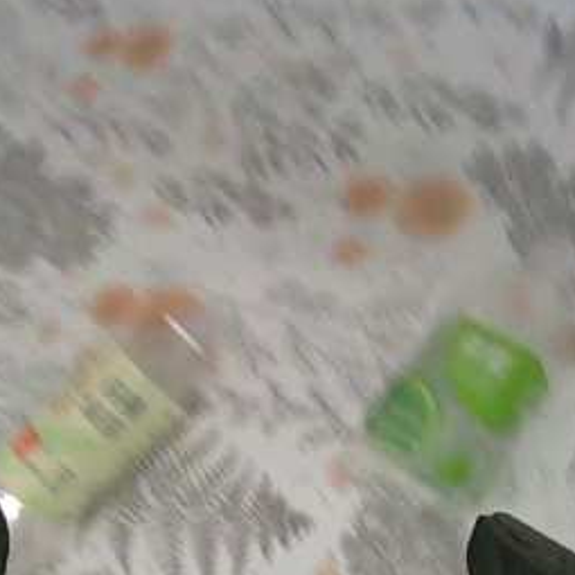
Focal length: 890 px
**Would someone who claims the bright green labelled bottle at pixel x=456, y=400 lies left of the image centre be mistaken?**
yes

**Reading this image like a line of English text, which would you reach first, the bright green labelled bottle at pixel x=456, y=400 or the yellow-green labelled bottle at pixel x=86, y=440?**
the yellow-green labelled bottle

**Suppose the arm on whichever side of the frame is closer handles the yellow-green labelled bottle at pixel x=86, y=440. Is that the right-side arm?**
no

